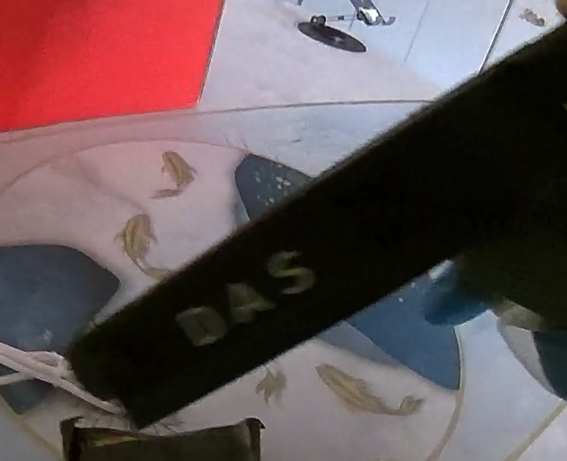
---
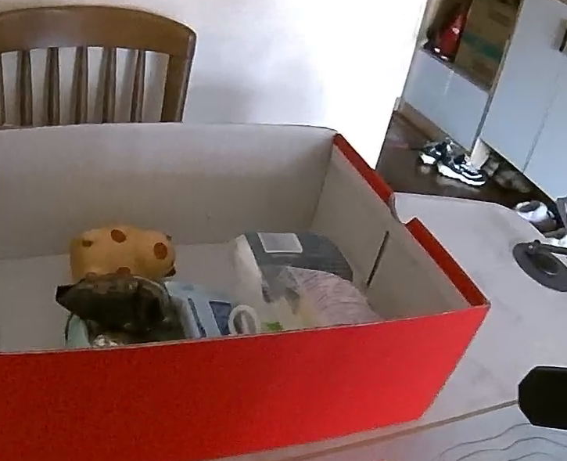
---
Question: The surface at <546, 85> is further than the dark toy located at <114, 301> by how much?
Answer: 201.2 centimeters

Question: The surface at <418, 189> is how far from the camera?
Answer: 255.6 centimeters

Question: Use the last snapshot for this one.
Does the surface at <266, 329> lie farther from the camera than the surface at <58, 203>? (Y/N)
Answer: N

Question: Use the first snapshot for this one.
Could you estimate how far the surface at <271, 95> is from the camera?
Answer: 46.7 centimeters

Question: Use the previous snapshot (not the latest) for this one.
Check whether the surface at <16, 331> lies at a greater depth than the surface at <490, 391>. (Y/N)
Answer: N

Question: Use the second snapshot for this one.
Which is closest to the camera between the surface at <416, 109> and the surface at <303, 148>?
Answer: The surface at <303, 148>

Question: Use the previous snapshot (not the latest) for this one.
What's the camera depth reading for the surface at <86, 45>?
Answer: 31.5 centimeters

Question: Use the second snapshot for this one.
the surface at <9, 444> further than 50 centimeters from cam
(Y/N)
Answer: N

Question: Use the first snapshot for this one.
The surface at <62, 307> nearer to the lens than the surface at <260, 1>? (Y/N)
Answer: Y

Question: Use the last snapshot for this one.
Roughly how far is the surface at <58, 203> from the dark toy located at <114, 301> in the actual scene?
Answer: 12.3 centimeters

